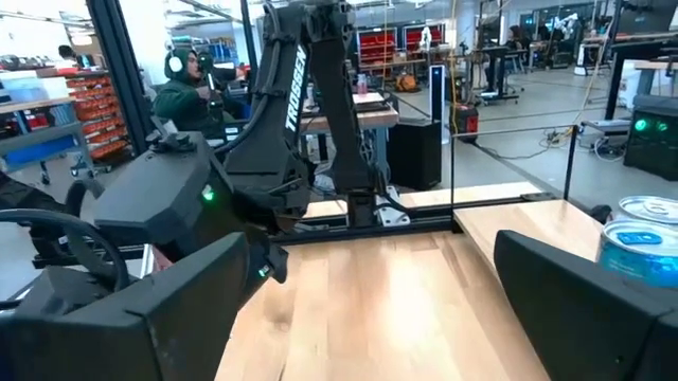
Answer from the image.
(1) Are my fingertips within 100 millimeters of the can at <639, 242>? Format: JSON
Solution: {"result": false}
